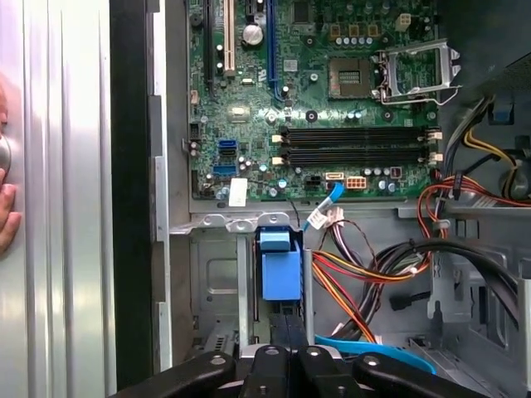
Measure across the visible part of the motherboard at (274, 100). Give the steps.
Actual span: about 22.8 cm
Endpoints: (190, 100), (429, 100)
Span in the image = 429 - 190 = 239 px
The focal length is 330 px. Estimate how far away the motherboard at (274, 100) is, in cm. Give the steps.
Distance from the camera = focal length * actual span / span in the image = 330 * 22.8 / 239 = 31.5 cm
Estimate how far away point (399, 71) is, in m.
0.32
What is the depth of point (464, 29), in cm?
28.9
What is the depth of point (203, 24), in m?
0.32
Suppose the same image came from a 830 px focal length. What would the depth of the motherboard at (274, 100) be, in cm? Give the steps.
Distance from the camera = focal length * actual span / span in the image = 830 * 22.8 / 239 = 79.2 cm
